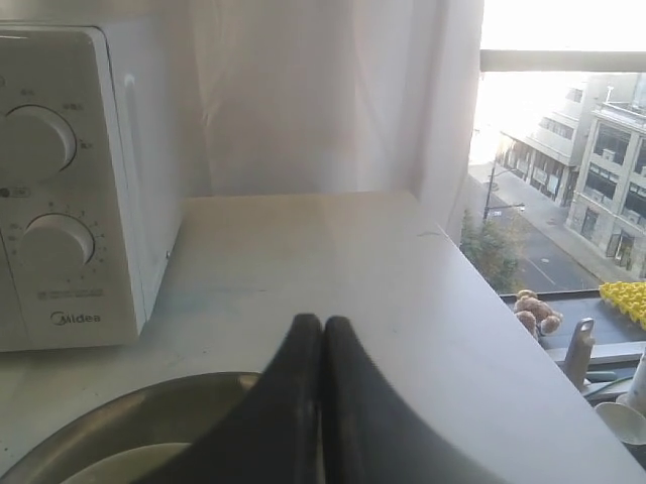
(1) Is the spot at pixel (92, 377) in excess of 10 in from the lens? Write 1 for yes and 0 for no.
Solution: 1
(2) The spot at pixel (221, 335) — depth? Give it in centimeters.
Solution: 46.2 cm.
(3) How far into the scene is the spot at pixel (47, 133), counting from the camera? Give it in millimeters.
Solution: 315 mm.
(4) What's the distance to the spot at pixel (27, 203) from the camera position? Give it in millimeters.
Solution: 341 mm.
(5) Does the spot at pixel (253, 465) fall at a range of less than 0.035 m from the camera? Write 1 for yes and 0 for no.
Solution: 0
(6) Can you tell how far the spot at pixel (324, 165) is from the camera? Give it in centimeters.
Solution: 86.0 cm.
